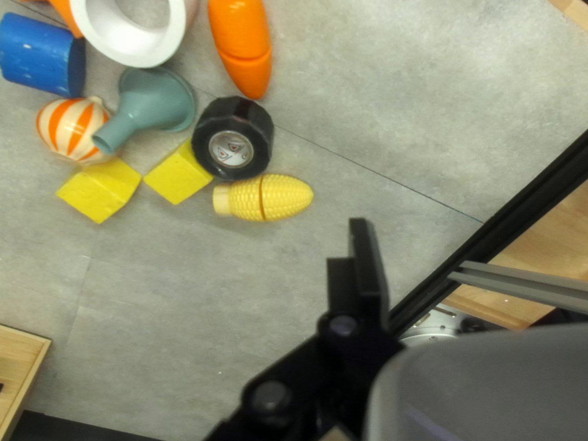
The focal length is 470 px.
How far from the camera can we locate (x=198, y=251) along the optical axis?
47.0 centimetres

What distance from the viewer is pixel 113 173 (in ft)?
1.27

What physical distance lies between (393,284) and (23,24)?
36.7 cm

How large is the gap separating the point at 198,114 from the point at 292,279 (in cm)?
19.9

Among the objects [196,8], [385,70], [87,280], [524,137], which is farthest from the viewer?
[87,280]

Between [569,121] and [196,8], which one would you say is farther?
[569,121]

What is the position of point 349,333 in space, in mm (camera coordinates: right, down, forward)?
(12, 25, 102)

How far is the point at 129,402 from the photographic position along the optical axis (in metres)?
0.71

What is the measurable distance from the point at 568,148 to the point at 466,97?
95 millimetres

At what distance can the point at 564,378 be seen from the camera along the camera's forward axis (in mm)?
69

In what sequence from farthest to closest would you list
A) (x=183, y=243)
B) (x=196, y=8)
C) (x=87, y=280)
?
(x=87, y=280) > (x=183, y=243) > (x=196, y=8)

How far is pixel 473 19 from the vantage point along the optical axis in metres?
0.29

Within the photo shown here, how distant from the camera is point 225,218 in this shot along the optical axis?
17.17 inches

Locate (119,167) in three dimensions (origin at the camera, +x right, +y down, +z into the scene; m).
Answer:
(-0.138, -0.042, 0.390)

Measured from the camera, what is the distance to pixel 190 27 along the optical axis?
0.32 metres

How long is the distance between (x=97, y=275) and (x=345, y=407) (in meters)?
0.46

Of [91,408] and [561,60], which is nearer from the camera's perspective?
[561,60]

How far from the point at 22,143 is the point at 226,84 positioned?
18.1cm

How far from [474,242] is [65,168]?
359mm

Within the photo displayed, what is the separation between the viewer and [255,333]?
560 millimetres

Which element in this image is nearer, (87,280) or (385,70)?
(385,70)

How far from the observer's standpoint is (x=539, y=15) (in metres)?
0.29

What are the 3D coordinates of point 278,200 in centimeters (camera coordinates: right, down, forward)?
(-1.1, -1.5, 37.2)
